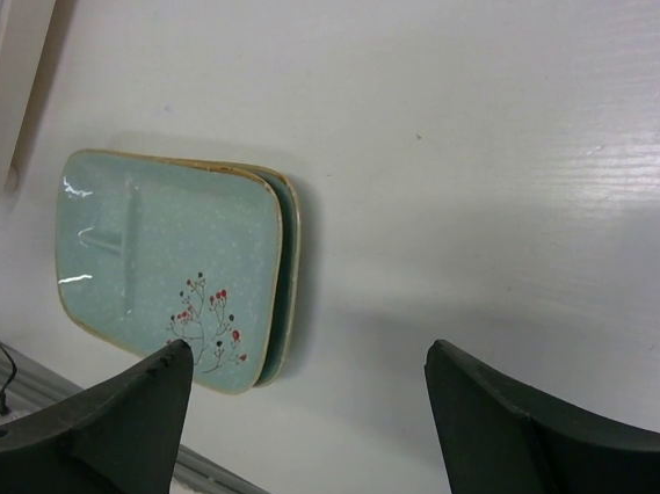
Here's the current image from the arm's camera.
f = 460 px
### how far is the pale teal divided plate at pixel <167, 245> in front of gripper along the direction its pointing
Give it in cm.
14.1

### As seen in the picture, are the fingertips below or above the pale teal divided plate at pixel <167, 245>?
below

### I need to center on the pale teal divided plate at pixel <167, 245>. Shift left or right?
left

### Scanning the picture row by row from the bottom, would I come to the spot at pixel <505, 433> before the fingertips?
yes

